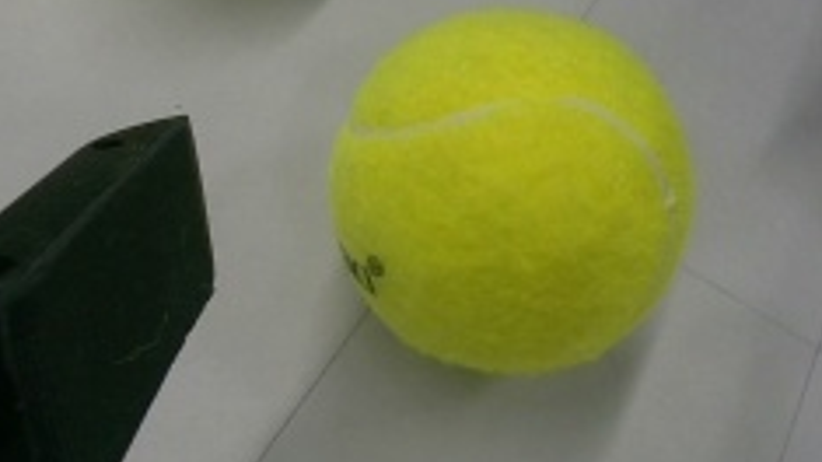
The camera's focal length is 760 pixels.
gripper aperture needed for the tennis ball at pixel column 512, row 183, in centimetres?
6.1 centimetres
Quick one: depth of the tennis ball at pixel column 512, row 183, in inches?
4.4 inches
